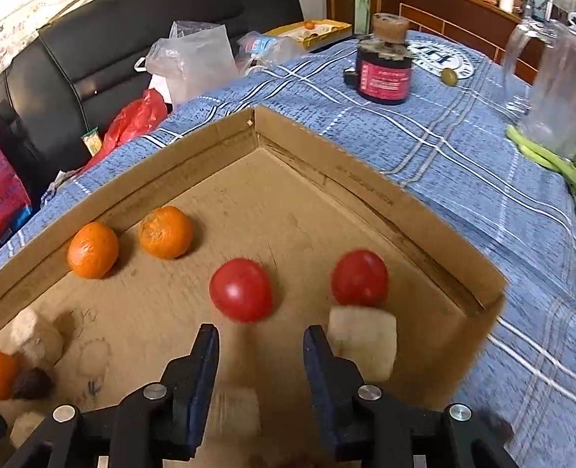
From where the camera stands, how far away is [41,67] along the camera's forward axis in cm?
58.5

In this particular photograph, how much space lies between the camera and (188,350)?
5.67 inches

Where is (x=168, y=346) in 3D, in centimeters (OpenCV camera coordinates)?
(-6.2, 5.9, 14.5)

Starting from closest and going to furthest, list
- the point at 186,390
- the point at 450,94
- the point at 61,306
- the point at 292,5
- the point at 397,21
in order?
the point at 186,390, the point at 61,306, the point at 397,21, the point at 450,94, the point at 292,5

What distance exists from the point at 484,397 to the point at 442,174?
164 millimetres

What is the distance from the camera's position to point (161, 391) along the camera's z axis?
71 millimetres

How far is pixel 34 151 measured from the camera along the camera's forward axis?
662mm

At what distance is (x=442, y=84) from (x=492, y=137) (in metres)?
0.11

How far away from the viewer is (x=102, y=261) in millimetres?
156

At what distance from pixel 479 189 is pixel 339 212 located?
0.13 m

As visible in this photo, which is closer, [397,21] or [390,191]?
[390,191]

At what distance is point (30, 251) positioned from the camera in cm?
14.7

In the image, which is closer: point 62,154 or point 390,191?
point 390,191

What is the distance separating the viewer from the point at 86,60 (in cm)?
66.3

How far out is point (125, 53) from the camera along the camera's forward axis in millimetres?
723

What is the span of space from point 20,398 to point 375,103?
0.38 metres

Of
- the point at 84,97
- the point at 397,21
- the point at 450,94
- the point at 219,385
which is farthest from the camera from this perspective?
the point at 84,97

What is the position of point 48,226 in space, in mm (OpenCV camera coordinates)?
(-150, -7, 152)

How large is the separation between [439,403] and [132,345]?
15.3 centimetres

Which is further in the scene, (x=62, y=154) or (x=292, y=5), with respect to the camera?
(x=292, y=5)

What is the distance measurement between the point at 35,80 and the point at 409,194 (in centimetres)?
100.1

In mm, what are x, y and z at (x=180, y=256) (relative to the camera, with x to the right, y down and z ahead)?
(-65, 13, 178)

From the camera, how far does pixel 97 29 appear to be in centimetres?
64.1
